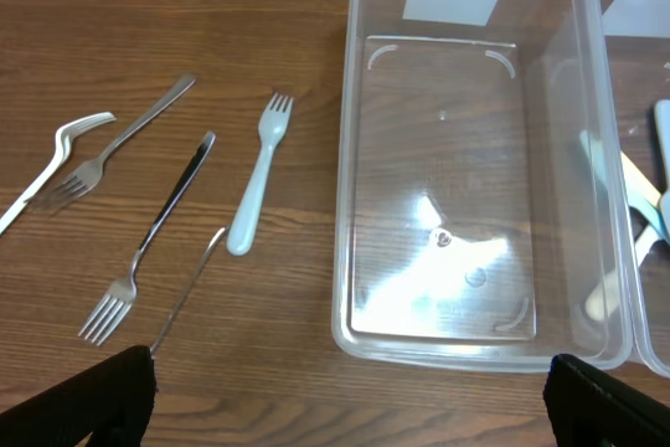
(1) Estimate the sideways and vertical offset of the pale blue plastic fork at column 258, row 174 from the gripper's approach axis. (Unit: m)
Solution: The gripper should go 0.085 m to the left and 0.047 m down.
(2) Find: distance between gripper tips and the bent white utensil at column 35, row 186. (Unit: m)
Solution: It's 0.384 m.
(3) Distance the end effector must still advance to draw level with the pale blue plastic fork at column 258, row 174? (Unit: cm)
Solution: It's 27.5 cm.
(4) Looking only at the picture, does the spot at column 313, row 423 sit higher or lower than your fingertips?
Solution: The spot at column 313, row 423 is lower in the picture.
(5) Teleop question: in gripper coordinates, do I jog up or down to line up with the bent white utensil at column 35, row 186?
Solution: To aim directly at the bent white utensil at column 35, row 186, the end effector must shift, in its own frame, down.
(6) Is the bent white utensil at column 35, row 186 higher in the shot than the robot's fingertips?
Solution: Yes.
